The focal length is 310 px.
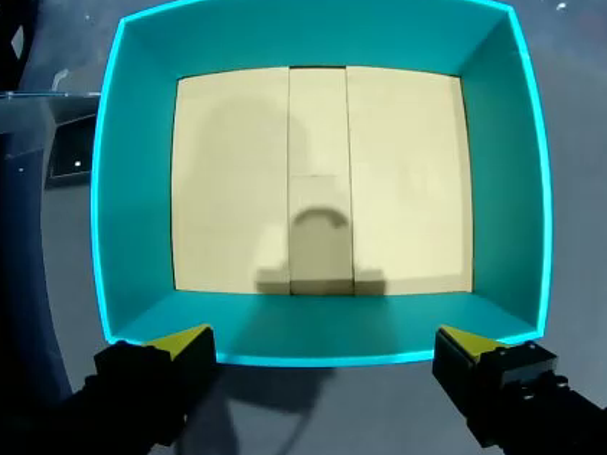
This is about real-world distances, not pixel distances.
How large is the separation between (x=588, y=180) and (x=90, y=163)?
731 millimetres

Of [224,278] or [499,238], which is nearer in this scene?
[499,238]

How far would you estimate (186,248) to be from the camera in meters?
0.343

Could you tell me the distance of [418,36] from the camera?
24.5 cm

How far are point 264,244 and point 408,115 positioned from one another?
0.218 meters

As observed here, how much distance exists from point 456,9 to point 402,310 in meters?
0.288

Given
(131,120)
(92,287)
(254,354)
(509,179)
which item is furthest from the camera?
(92,287)

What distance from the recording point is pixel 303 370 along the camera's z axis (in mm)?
342

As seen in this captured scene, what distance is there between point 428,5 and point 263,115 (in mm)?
212

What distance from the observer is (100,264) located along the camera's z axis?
214 millimetres

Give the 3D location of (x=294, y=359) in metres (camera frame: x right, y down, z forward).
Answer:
(-0.008, 0.091, 0.198)

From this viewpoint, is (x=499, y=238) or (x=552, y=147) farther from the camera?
(x=552, y=147)

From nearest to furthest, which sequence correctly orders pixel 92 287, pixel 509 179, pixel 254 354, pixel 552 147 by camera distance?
1. pixel 254 354
2. pixel 509 179
3. pixel 552 147
4. pixel 92 287

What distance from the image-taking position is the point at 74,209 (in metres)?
0.362

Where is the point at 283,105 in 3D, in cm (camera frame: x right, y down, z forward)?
(-2.5, -13.7, 32.7)

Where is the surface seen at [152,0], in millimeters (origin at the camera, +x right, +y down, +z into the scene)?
(-257, -358, 345)

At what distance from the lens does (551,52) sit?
11.66 inches

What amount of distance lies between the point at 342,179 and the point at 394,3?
19.0 cm

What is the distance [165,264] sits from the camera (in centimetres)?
32.8

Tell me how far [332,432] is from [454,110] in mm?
444

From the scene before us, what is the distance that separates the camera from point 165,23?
0.727 ft

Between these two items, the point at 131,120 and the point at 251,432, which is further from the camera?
the point at 251,432

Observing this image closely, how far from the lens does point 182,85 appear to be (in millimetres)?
336
